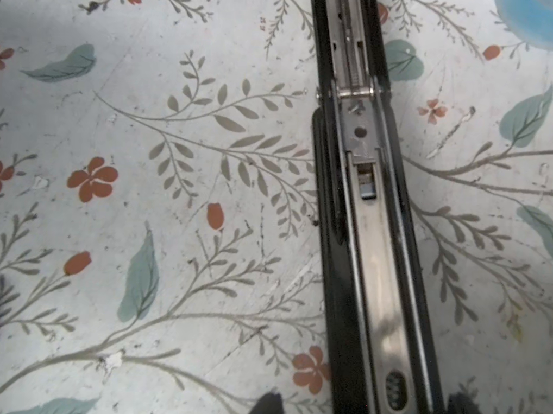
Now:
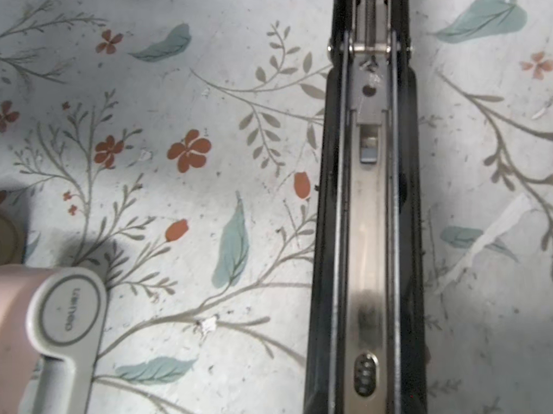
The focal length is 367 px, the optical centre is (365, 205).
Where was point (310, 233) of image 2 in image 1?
[223, 263]
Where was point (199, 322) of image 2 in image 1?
[103, 359]
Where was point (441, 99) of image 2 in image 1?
hidden
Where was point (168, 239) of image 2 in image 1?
[67, 273]
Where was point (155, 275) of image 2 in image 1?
[51, 311]
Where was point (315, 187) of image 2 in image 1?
[228, 218]
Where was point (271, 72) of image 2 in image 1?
[184, 102]
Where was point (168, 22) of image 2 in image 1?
[68, 41]
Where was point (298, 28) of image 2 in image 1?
[213, 59]
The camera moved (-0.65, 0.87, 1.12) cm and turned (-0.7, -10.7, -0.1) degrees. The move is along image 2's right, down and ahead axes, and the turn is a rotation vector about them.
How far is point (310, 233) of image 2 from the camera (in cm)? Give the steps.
Same point in image 1: (223, 263)
Lens distortion: small
Corrected for the turn = (223, 263) rotated by (0.7, 10.7, 0.1) degrees = (297, 255)
Parallax in y = 255 - 233 = 22 px
Pixels from centre = 255 - 205 = 50 px
Depth = (focal length × move down - pixels from centre × move ahead) / parallax = (367 × 0.87 - 50 × 1.12) / 22 = (319.29 - 56) / 22 = 263.29 / 22 = 12.0 cm
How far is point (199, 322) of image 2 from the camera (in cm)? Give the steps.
Same point in image 1: (103, 359)
Lens distortion: small, but non-square pixels can throw off triangulation
Depth by eye ≈ 12.6 cm
